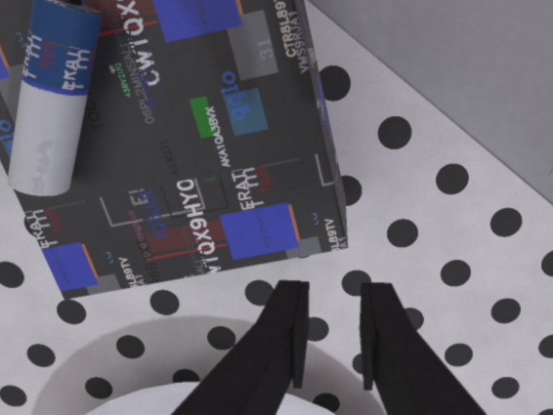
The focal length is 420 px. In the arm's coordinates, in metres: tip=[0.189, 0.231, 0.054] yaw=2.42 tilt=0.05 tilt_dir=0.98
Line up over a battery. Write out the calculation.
Battery: at (53, 94)
Spot straight below the gripper: (335, 233)
Gap right in the image ≈ -0.070 m
Gap up in the image ≈ 0.042 m
Image right, in the arm's axes = (cos(yaw), sin(yaw)) = (cos(2.42), sin(2.42)) = (-0.751, 0.661)
Image up, in the arm's axes = (-sin(yaw), cos(yaw)) = (-0.661, -0.751)
Move = gap right × image right + gap up × image up = -0.070 × (-0.751, 0.661) + 0.042 × (-0.661, -0.751) = (0.025, -0.078) m
New position = tip + move = (0.189, 0.231) + (0.025, -0.078) = (0.214, 0.153) m
Length of the move = √(0.025² + (-0.078)²) = 0.082 m
Lined up before the move (within 0.02 m)? 0.082 ≥ 0.02, so no
